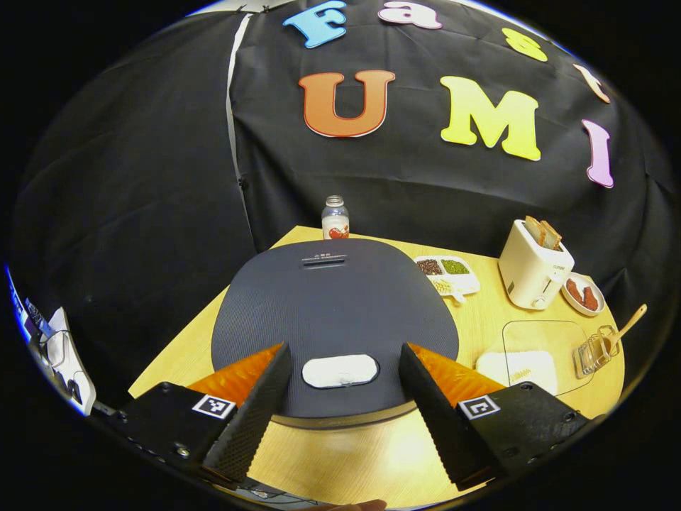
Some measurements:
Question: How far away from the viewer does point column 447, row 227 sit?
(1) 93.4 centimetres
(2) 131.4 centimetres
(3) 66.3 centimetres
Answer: 3

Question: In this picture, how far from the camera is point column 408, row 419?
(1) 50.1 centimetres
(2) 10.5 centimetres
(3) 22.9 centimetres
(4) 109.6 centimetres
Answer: 3

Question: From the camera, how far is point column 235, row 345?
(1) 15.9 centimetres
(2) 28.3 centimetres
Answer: 1

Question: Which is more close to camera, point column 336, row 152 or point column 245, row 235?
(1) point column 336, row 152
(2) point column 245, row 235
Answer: 1

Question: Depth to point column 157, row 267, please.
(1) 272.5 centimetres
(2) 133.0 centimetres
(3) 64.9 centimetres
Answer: 3

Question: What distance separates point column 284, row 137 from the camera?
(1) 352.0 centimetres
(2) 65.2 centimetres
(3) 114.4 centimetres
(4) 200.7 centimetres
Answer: 2

